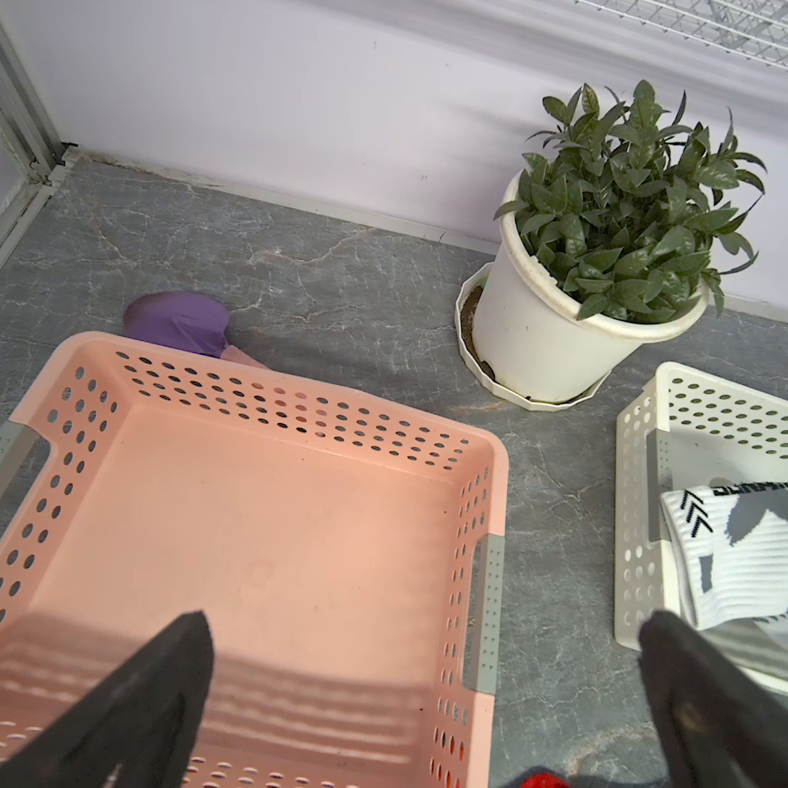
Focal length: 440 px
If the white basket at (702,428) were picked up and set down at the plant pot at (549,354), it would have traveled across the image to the left.
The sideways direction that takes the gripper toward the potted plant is right.
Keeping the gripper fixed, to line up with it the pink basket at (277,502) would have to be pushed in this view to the right.
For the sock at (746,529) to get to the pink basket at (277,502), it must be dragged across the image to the left.
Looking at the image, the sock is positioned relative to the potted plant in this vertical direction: down.
